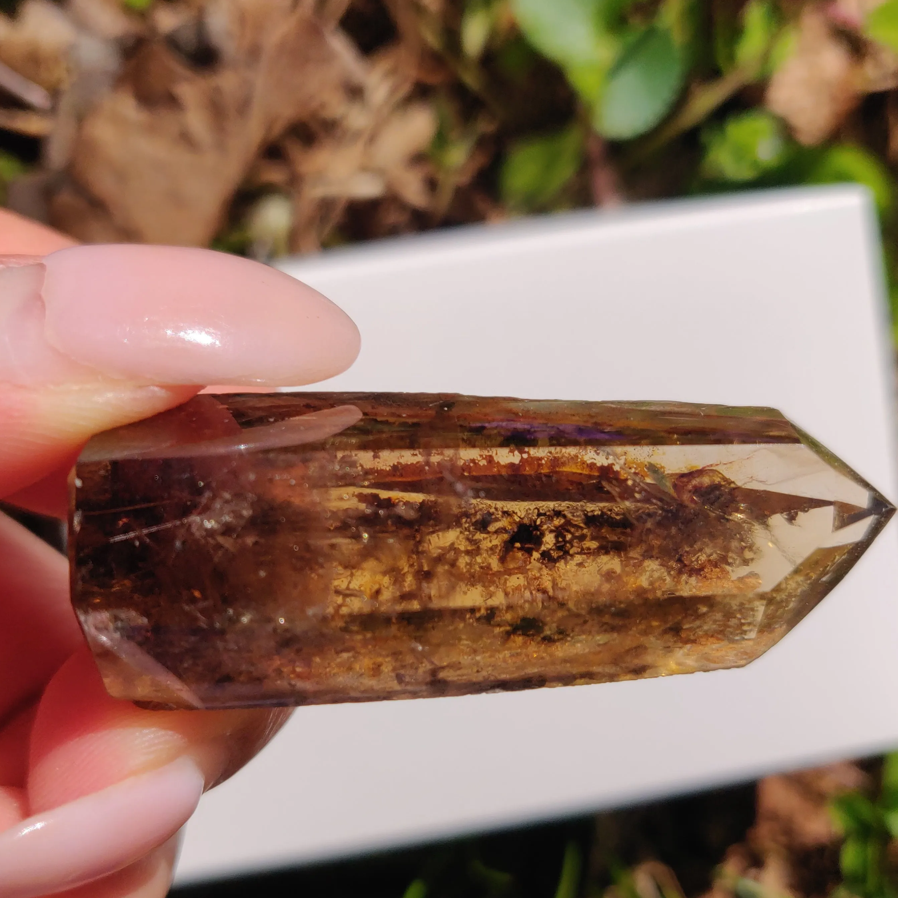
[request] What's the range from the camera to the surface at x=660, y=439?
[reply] approximately 0.099 m
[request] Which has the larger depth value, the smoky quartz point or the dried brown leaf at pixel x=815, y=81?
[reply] the dried brown leaf
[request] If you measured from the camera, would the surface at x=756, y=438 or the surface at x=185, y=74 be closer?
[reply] the surface at x=756, y=438
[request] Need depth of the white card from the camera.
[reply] approximately 0.140 m
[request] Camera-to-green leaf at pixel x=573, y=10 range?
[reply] approximately 0.144 m
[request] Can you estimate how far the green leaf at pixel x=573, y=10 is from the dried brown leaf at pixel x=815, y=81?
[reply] approximately 0.034 m
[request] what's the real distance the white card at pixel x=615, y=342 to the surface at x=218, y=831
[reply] approximately 0.064 m
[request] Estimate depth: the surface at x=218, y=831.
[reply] approximately 0.138 m
